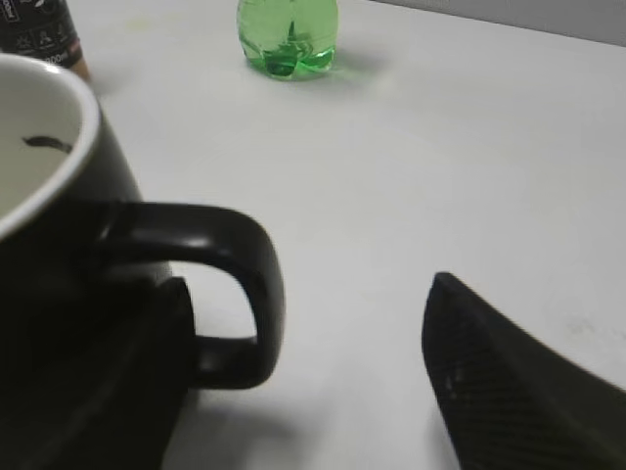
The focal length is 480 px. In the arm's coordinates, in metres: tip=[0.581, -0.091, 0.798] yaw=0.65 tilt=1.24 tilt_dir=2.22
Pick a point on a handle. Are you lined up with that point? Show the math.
Handle: pixel (245, 265)
Where the gripper would land if lowered vertically: (310, 384)
Error right in the image: about -0.013 m
Error up in the image: about -0.009 m (as if seen from straight overhead; perspective puts the point's pixel above the landing spot)
Image right, in the arm's axes = (cos(yaw), sin(yaw)) = (cos(0.65), sin(0.65)) = (0.796, 0.605)
Image up, in the arm's axes = (-sin(yaw), cos(yaw)) = (-0.605, 0.796)
Move = error right * image right + error up * image up = -0.013 * (0.796, 0.605) + (-0.009) * (-0.605, 0.796) = (-0.005, -0.015) m
New position = tip + move = (0.581, -0.091) + (-0.005, -0.015) = (0.576, -0.106) m
Length of the move = sqrt((-0.005)^2 + (-0.015)^2) = 0.016 m
Lined up (within 0.02 m)? 0.016 < 0.02, so yes
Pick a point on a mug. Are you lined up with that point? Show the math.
Mug: pixel (68, 235)
Where the gripper would land if lowered vertically: (310, 384)
Error right in the image: about -0.042 m
Error up in the image: about -0.012 m (as if seen from straight overhead; perspective puts the point's pixel above the landing spot)
Image right, in the arm's axes = (cos(yaw), sin(yaw)) = (cos(0.65), sin(0.65)) = (0.796, 0.605)
Image up, in the arm's axes = (-sin(yaw), cos(yaw)) = (-0.605, 0.796)
Move = error right * image right + error up * image up = -0.042 * (0.796, 0.605) + (-0.012) * (-0.605, 0.796) = (-0.026, -0.035) m
New position = tip + move = (0.581, -0.091) + (-0.026, -0.035) = (0.555, -0.126) m
Length of the move = sqrt((-0.026)^2 + (-0.035)^2) = 0.044 m
Lined up (within 0.02 m)? 0.044 >= 0.02, so no
